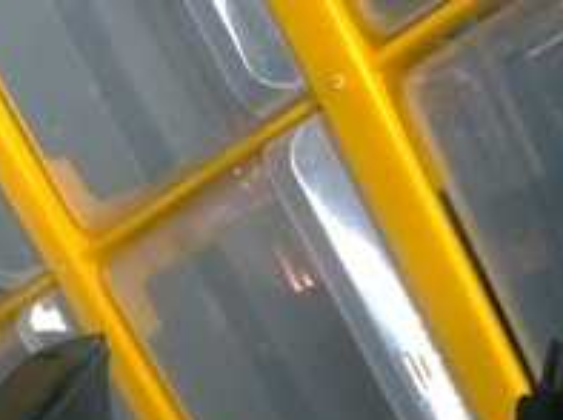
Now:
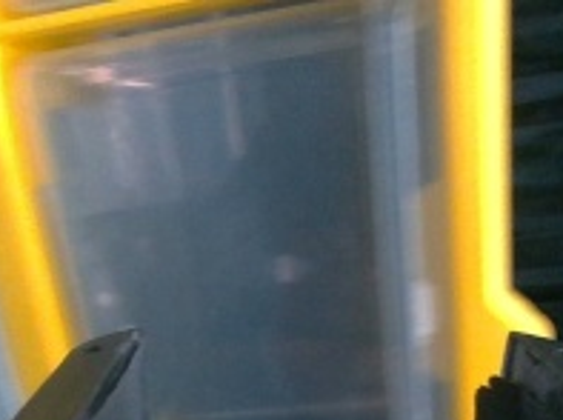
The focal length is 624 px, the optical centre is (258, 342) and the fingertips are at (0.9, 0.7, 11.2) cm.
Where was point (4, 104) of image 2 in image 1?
[398, 124]
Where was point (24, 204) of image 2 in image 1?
[437, 213]
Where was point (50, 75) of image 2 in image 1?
[432, 80]
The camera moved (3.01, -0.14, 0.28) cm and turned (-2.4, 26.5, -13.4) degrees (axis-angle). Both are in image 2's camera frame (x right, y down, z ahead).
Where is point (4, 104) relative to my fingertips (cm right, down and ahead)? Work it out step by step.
Same point in image 1: (398, 124)
Lens distortion: small
Corrected for the turn = (398, 124) rotated by (2.4, -26.5, 13.4) degrees = (158, 102)
Shift in x = 158 − 4 = 154 px
Pixels from centre = 158 − 258 = -100 px
Depth = (focal length × move right − pixels from centre × move ahead) / shift = (624 × 3.01 − (-100) × 0.28) / 154 = (1878.24 − (-28)) / 154 = 1906.24 / 154 = 12.4 cm
Right of the camera = (x − centre x) × depth / focal length = (4 − 258) × 12.4 / 624 = -5.0 cm
Down from the camera = (y − centre y) × depth / focal length = (104 − 342) × 12.4 / 624 = -4.7 cm
Offset = (right, down, depth) − fingertips = (-5.0, -4.7, 12.4) − (0.9, 0.7, 11.2) = (-5.9, -5.4, 1.2) cm
Would closing now pinch that exact spot? no
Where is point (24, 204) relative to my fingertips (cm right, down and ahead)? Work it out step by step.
Same point in image 1: (437, 213)
Lens distortion: small
Corrected for the turn = (437, 213) rotated by (2.4, -26.5, 13.4) degrees = (173, 200)
Shift in x = 173 − 24 = 149 px
Pixels from centre = 173 − 258 = -85 px
Depth = (focal length × move right − pixels from centre × move ahead) / shift = (624 × 3.01 − (-85) × 0.28) / 149 = (1878.24 − (-23.8)) / 149 = 1902.04 / 149 = 12.8 cm
Right of the camera = (x − centre x) × depth / focal length = (24 − 258) × 12.8 / 624 = -4.8 cm
Down from the camera = (y − centre y) × depth / focal length = (204 − 342) × 12.8 / 624 = -2.8 cm
Offset = (right, down, depth) − fingertips = (-4.8, -2.8, 12.8) − (0.9, 0.7, 11.2) = (-5.7, -3.5, 1.6) cm
Would closing now pinch that exact spot? no
